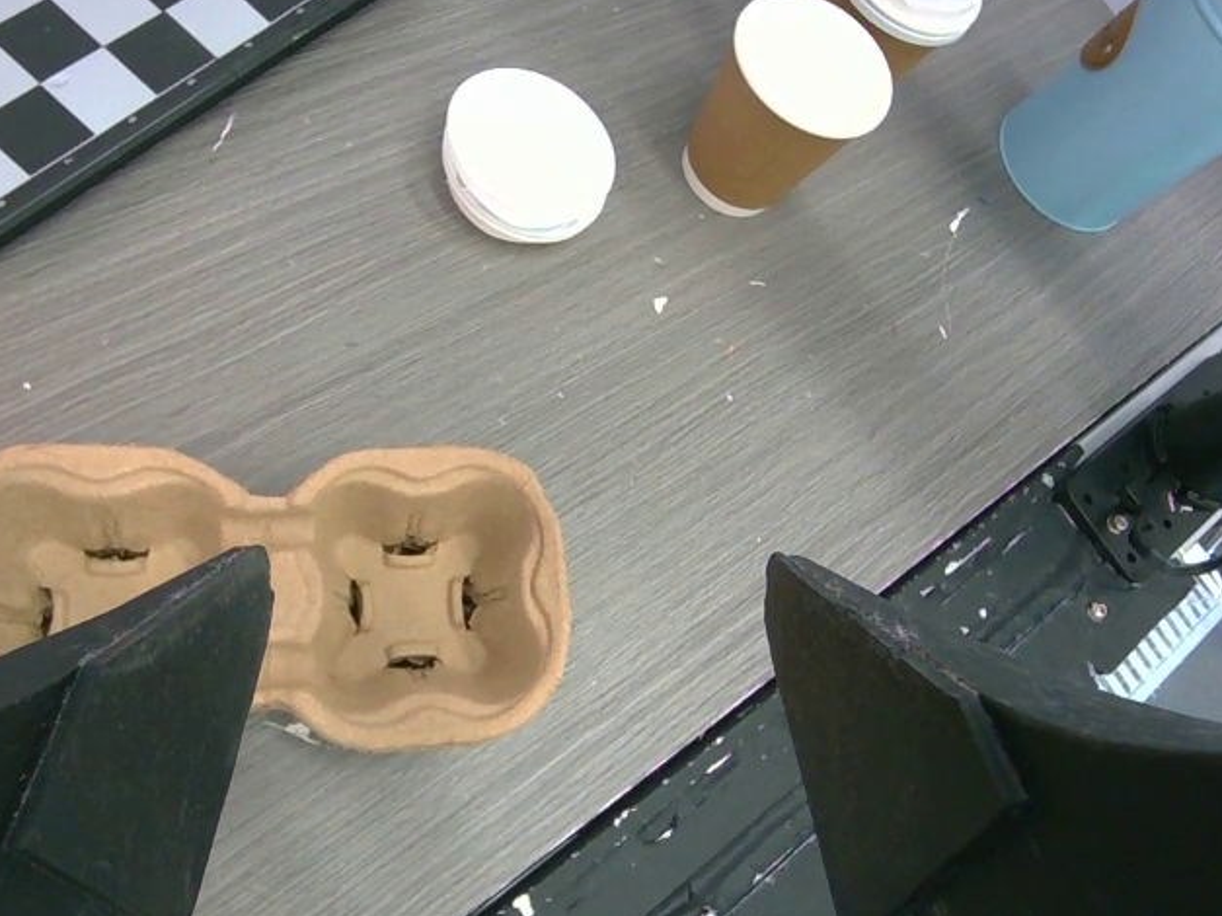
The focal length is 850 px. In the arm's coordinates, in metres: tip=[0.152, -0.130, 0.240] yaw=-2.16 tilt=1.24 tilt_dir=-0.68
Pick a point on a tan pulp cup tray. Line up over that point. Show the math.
Tan pulp cup tray: pixel (418, 644)
Spot straight below the gripper: (396, 673)
Gap right in the picture: about 0.009 m
Gap up in the picture: about 0.012 m
Picture right, in the arm's axes = (cos(yaw), sin(yaw)) = (cos(-2.16), sin(-2.16)) = (-0.556, -0.831)
Picture up, in the arm's axes = (-sin(yaw), cos(yaw)) = (0.831, -0.556)
Move = gap right * picture right + gap up * picture up = 0.009 * (-0.556, -0.831) + 0.012 * (0.831, -0.556) = (0.005, -0.014) m
Goal = tip + move = (0.152, -0.130) + (0.005, -0.014) = (0.157, -0.144) m
Length of the move = sqrt(0.005^2 + (-0.014)^2) = 0.015 m
Lined up to begin with (within 0.02 m)? 0.015 < 0.02, so yes
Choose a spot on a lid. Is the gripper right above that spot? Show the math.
Lid: pixel (533, 154)
Spot straight below the gripper: (396, 673)
Gap right in the picture: about 0.058 m
Gap up in the picture: about 0.261 m
Picture right, in the arm's axes = (cos(yaw), sin(yaw)) = (cos(-2.16), sin(-2.16)) = (-0.556, -0.831)
Picture up, in the arm's axes = (-sin(yaw), cos(yaw)) = (0.831, -0.556)
Move = gap right * picture right + gap up * picture up = 0.058 * (-0.556, -0.831) + 0.261 * (0.831, -0.556) = (0.185, -0.193) m
Goal = tip + move = (0.152, -0.130) + (0.185, -0.193) = (0.337, -0.323) m
Length of the move = sqrt(0.185^2 + (-0.193)^2) = 0.267 m
Lined up (within 0.02 m)? 0.267 >= 0.02, so no
